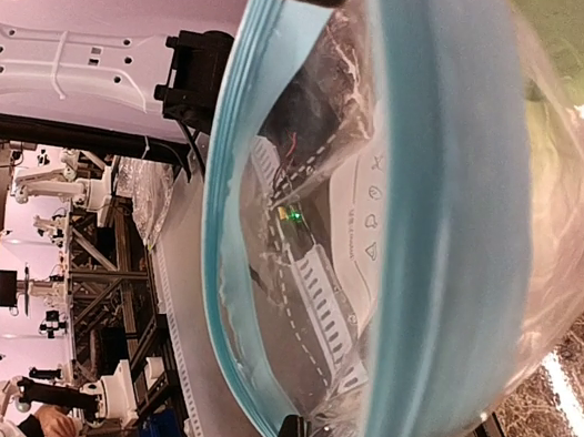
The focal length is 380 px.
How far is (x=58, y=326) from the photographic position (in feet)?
9.60

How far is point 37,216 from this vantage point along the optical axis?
3.14 meters

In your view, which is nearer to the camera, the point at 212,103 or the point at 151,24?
the point at 212,103

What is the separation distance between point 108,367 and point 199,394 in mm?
2428

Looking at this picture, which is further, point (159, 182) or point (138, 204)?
point (138, 204)

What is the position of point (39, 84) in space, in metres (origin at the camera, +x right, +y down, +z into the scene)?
(-0.217, -0.117, 0.265)

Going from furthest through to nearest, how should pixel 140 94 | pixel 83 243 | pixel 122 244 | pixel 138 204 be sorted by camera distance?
1. pixel 122 244
2. pixel 83 243
3. pixel 138 204
4. pixel 140 94

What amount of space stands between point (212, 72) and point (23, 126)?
398 mm

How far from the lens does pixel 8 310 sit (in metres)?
2.75

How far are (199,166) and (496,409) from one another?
0.53 metres

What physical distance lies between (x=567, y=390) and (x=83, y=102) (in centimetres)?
65.2

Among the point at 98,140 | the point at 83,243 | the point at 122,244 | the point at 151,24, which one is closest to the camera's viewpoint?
the point at 151,24

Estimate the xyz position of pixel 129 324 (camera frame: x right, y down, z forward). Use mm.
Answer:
(-1389, 885, 2949)

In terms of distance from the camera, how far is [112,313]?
3093 millimetres

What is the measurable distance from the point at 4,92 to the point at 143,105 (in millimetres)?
141

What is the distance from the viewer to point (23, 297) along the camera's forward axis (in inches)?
105.65

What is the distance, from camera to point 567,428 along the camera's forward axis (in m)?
0.15

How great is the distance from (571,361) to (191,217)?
21.80 inches

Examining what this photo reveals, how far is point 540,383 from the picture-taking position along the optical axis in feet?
0.58

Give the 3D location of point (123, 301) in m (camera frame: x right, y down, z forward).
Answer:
(-1.515, 0.726, 3.135)

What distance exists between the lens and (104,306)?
3096 mm

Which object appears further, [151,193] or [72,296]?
[72,296]

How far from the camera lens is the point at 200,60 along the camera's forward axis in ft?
0.98
